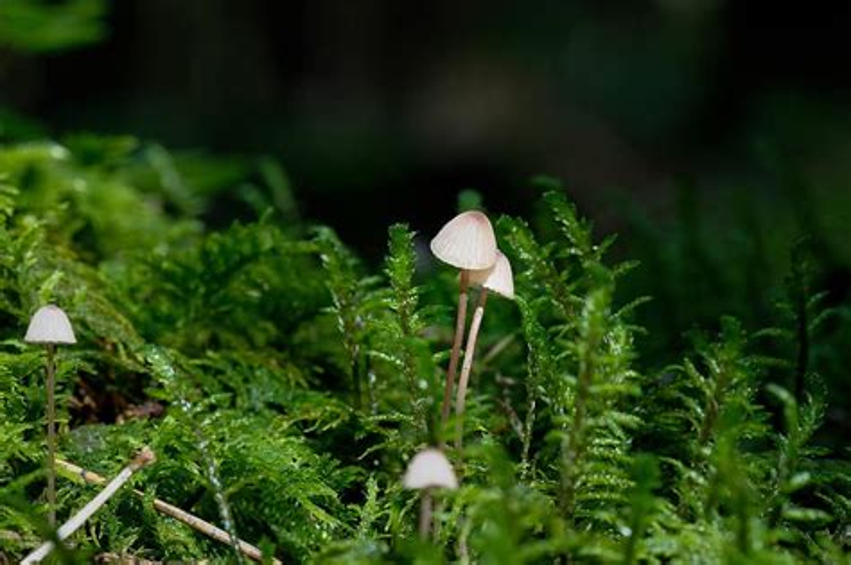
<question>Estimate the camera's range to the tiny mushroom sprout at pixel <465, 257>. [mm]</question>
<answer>262</answer>
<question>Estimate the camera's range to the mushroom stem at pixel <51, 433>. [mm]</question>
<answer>254</answer>
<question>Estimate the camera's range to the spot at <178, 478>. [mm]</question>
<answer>275</answer>
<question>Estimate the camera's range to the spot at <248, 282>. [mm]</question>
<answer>353</answer>
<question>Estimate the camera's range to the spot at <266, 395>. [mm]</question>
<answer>309</answer>
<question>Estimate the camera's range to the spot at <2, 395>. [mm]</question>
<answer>273</answer>
